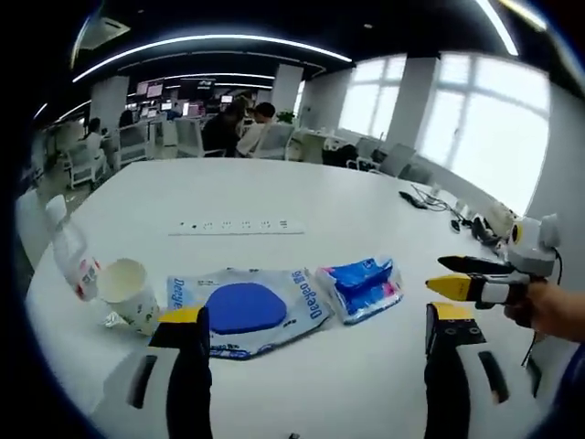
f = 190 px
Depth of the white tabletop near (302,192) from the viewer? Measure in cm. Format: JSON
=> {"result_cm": 60.9}
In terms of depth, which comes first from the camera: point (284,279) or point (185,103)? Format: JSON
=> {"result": "point (284,279)"}
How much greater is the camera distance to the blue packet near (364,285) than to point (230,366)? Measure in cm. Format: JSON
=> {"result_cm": 12.6}
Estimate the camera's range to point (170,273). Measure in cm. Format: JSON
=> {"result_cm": 24.1}
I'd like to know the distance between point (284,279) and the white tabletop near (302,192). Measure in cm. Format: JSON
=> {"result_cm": 37.8}
